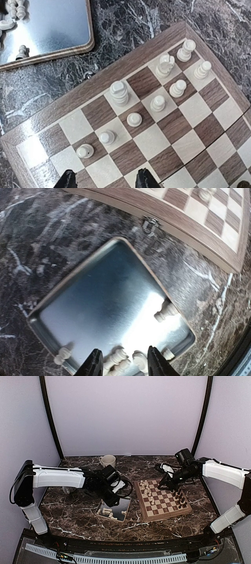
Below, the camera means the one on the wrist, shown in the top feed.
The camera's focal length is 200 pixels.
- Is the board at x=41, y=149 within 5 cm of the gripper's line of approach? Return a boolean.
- False
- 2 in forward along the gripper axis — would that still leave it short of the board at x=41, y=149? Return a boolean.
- True
